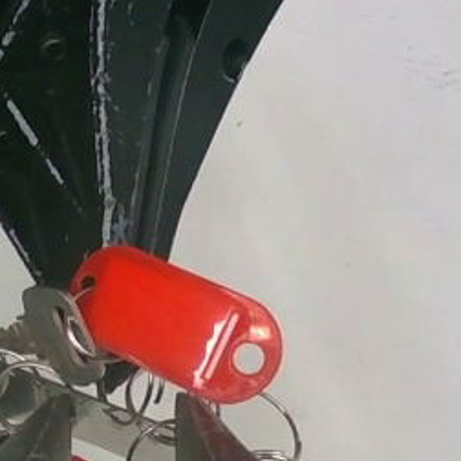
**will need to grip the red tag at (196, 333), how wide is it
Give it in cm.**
roughly 2.2 cm

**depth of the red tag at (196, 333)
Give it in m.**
roughly 0.147 m

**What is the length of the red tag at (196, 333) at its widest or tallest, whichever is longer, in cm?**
roughly 5.0 cm

